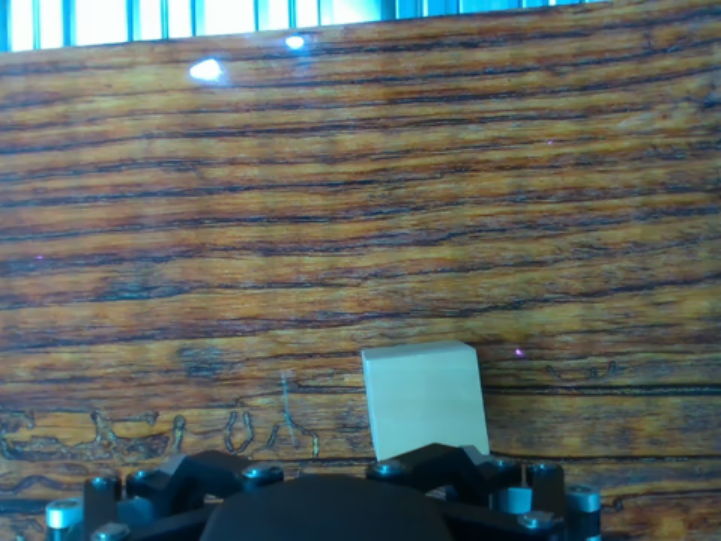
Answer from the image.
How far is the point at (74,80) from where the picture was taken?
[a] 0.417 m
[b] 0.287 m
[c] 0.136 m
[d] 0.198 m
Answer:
[a] 0.417 m
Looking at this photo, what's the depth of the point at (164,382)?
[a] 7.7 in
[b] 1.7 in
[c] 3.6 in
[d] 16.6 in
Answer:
[d] 16.6 in
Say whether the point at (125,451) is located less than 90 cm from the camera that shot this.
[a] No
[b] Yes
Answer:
[b] Yes
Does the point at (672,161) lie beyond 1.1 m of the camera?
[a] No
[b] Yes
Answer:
[a] No
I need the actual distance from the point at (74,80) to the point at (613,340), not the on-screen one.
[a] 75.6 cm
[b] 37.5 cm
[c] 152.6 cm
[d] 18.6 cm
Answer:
[b] 37.5 cm
